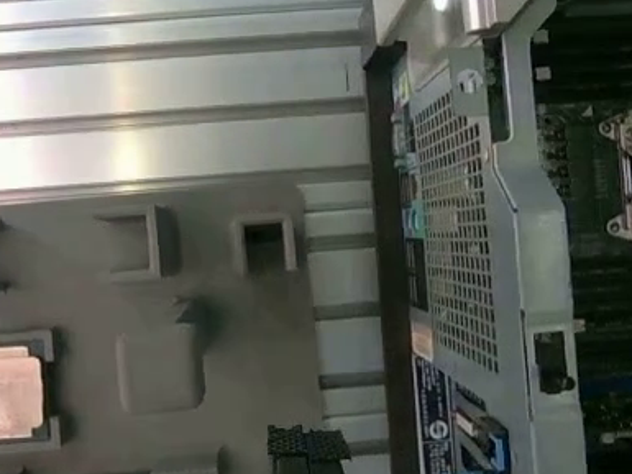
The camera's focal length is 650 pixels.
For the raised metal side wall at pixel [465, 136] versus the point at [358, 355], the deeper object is the point at [358, 355].
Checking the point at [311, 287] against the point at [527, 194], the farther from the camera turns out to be the point at [311, 287].
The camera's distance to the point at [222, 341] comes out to 14 in.
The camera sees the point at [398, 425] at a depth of 14 in.
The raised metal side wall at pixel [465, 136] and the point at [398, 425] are 7 in apart.
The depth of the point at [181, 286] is 14 in.
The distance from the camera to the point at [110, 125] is 14 in.
